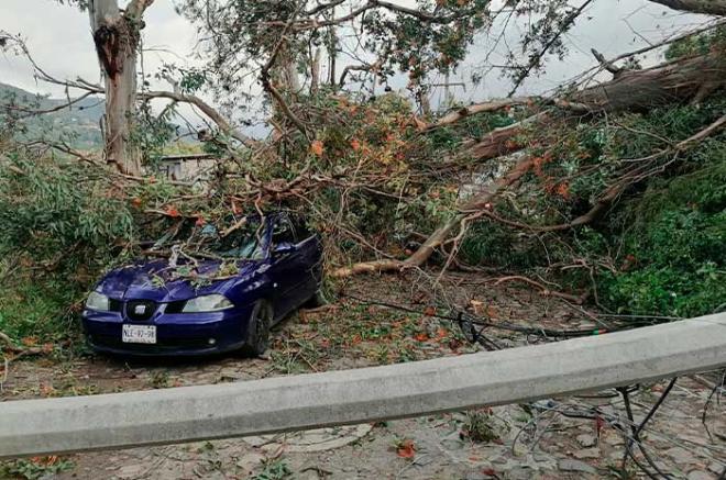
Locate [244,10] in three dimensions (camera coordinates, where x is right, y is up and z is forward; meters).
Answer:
(-2.10, 4.08, 8.44)

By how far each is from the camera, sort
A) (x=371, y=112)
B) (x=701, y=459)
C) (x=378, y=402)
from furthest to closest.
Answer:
(x=371, y=112), (x=701, y=459), (x=378, y=402)

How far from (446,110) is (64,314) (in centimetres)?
667

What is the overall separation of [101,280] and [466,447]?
4005 mm

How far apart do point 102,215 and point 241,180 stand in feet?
5.03

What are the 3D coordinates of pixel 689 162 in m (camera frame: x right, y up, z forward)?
(4.92, 1.18, 7.16)

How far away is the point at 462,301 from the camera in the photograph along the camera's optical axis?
7070mm

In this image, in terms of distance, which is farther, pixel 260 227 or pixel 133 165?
pixel 133 165

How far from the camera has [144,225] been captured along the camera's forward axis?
5805mm

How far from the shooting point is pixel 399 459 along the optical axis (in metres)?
3.18

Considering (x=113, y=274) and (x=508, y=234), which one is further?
(x=508, y=234)

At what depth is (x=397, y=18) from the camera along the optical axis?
9.16m

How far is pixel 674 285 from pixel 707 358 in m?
5.58

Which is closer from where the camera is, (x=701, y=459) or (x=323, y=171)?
(x=701, y=459)

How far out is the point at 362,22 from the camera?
9.39 metres

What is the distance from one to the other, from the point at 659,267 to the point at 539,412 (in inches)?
187

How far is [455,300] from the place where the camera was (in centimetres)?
711

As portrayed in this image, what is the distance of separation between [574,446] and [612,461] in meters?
0.26

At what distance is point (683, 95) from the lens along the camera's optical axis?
26.3ft

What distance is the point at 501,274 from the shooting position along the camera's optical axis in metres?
8.38

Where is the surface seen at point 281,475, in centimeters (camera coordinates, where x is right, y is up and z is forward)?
(-52, -149, 301)

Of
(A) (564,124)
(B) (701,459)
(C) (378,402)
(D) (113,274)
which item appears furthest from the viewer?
(A) (564,124)

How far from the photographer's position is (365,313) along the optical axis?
655 centimetres
